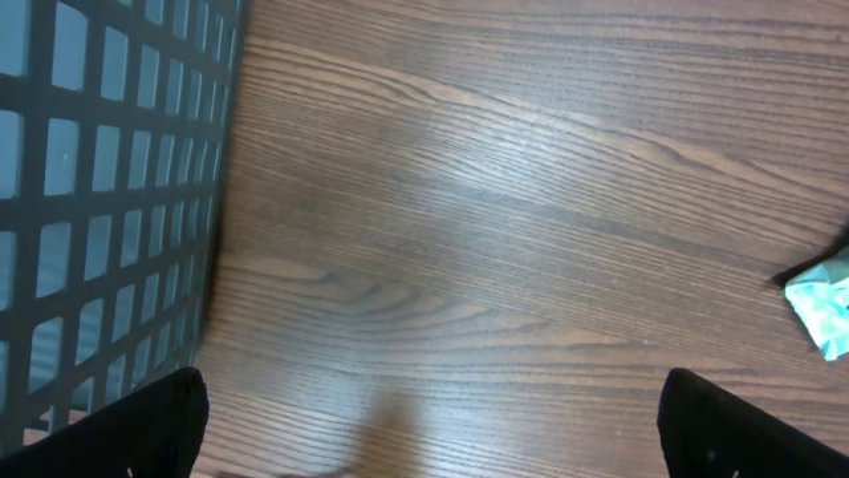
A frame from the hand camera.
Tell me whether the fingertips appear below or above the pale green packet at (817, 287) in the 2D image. In the 2D image, the fingertips are below the pale green packet at (817, 287).
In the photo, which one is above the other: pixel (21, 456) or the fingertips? The fingertips appear above pixel (21, 456) in the photo.
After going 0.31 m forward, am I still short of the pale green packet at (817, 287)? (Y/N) N
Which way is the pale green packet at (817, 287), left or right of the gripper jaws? Pretty sure it's right.
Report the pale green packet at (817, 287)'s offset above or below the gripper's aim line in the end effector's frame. You'd move 0.112 m down.
